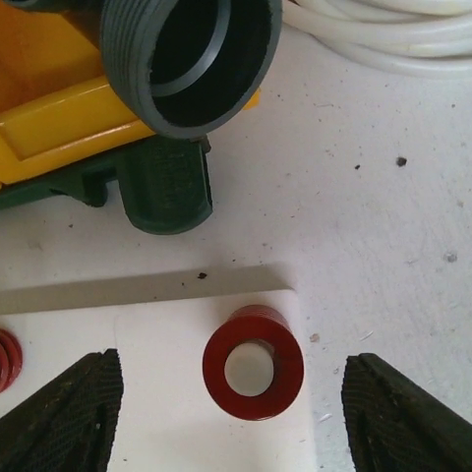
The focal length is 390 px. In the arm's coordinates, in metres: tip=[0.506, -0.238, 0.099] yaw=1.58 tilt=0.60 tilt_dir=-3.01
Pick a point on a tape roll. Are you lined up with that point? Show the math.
Tape roll: at (259, 324)
Where the gripper would land if it went straight down: (239, 368)
Error right in the picture ~ 0.005 m
Error up in the picture ~ 0.012 m
Picture right, in the arm's axes = (cos(yaw), sin(yaw)) = (cos(1.58), sin(1.58)) = (-0.009, 1.000)
Picture up, in the arm's axes = (-sin(yaw), cos(yaw)) = (-1.000, -0.009)
Move = error right * picture right + error up * picture up = 0.005 * (-0.009, 1.000) + 0.012 * (-1.000, -0.009) = (-0.012, 0.005) m
Goal = tip + move = (0.506, -0.238) + (-0.012, 0.005) = (0.494, -0.233) m
Length of the move = sqrt((-0.012)**2 + 0.005**2) = 0.013 m
Lined up (within 0.02 m)? 0.013 < 0.02, so yes
